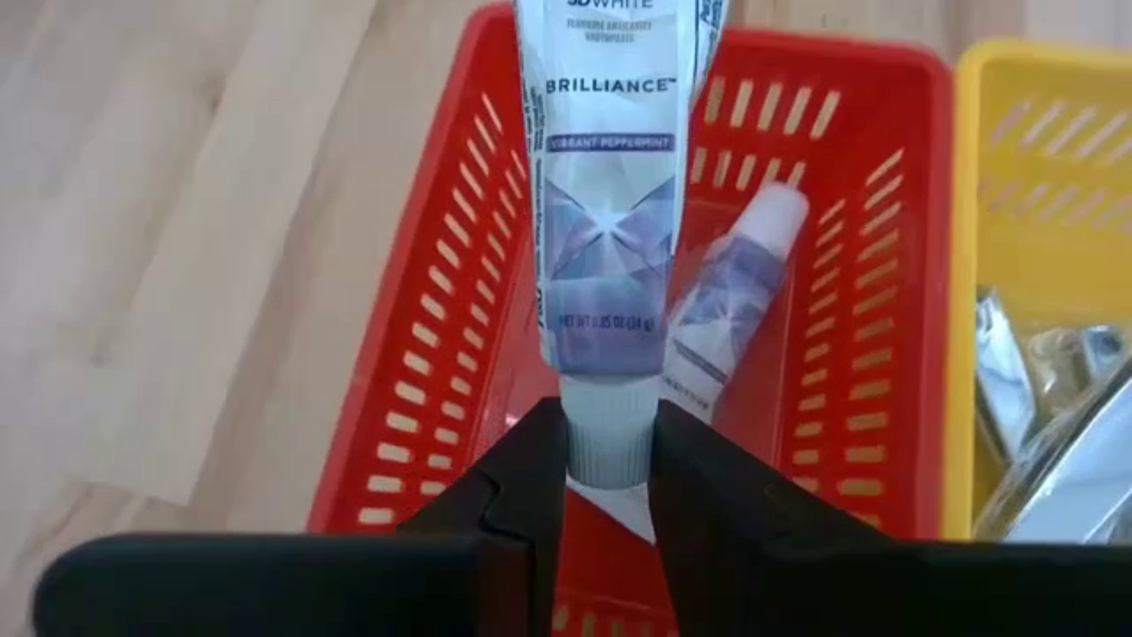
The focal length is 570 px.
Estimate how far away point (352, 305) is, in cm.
18.3
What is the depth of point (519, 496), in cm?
6.7
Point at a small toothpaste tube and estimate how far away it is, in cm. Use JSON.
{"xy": [720, 310], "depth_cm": 14.7}
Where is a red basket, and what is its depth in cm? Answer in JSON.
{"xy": [823, 112], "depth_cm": 14.4}
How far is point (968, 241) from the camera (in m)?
0.115
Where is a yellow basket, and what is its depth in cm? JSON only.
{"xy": [1044, 117], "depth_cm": 13.4}
